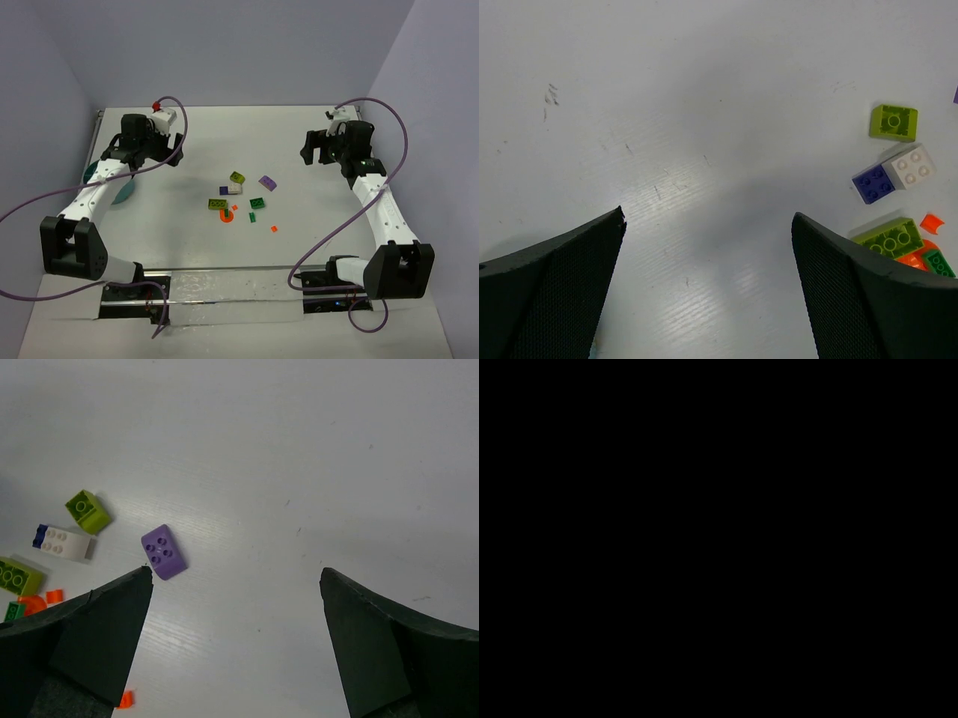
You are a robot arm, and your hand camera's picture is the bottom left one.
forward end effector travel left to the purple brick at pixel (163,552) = 0.12 m
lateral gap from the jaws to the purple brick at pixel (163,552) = left by 0.09 m
